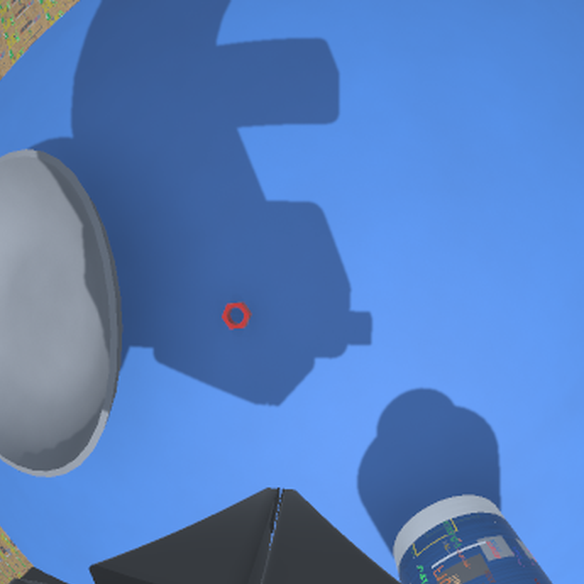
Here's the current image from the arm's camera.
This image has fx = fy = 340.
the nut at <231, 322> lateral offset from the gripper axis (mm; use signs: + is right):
-22
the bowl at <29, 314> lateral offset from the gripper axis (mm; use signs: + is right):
-134
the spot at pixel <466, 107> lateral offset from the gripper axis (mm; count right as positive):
77
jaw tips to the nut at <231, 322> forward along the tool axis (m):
0.034
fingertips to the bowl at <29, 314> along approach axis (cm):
3.4
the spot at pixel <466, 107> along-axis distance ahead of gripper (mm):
35
